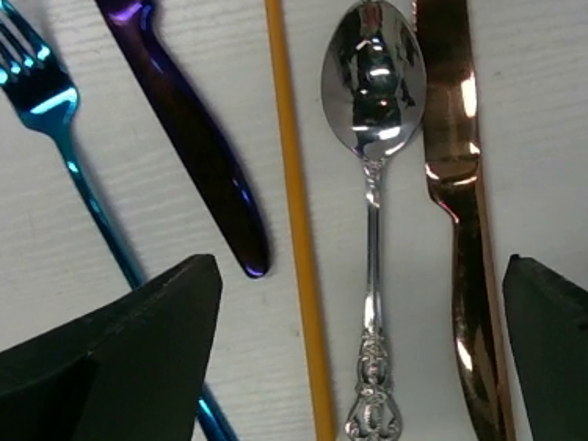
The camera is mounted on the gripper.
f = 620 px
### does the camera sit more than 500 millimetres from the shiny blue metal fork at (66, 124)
No

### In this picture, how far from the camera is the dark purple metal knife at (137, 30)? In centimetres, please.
About 21.6 centimetres.

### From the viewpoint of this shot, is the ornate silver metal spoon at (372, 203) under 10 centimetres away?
No

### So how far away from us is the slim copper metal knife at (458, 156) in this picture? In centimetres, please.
Its depth is about 20.7 centimetres.

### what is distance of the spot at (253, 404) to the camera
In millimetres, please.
I'd estimate 238 millimetres.

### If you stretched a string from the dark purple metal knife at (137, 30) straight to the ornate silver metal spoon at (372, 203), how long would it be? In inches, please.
About 4.0 inches, straight-line.

